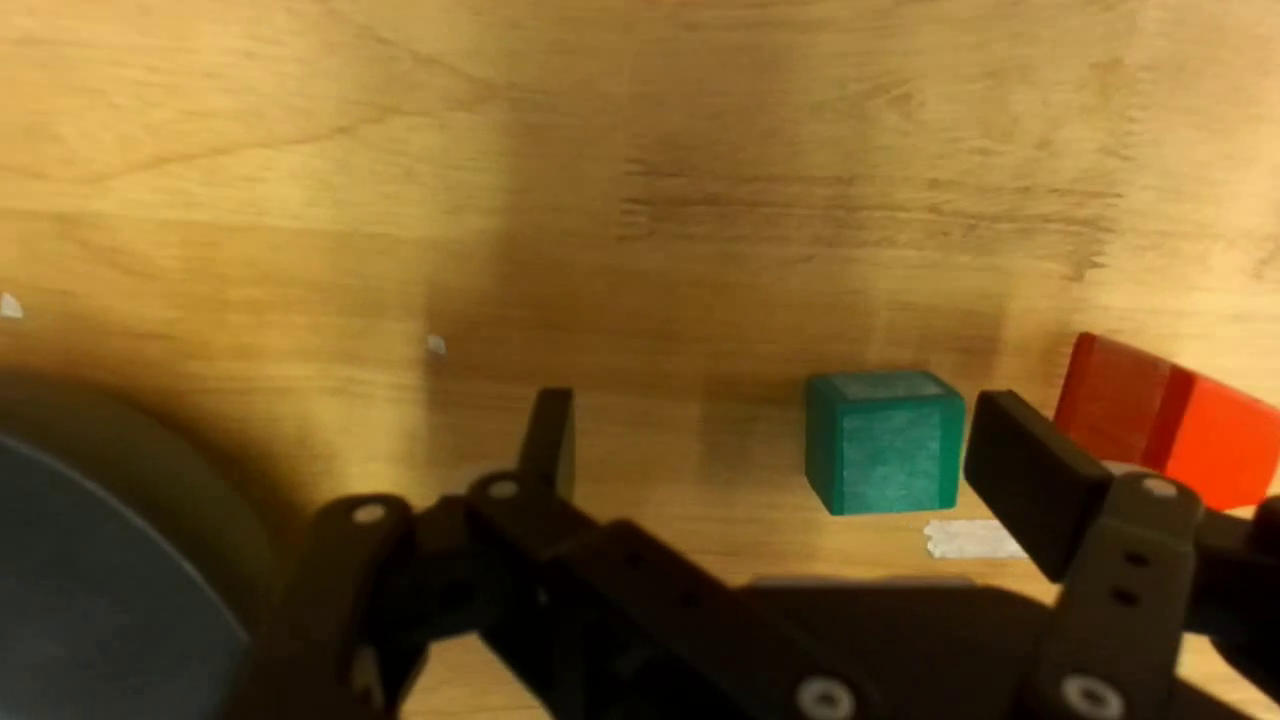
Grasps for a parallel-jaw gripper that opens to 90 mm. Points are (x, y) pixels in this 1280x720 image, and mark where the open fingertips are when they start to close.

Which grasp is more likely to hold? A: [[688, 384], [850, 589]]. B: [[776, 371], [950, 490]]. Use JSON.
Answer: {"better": "B", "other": "slips"}

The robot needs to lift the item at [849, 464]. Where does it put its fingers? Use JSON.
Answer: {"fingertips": [[791, 313], [936, 535]]}

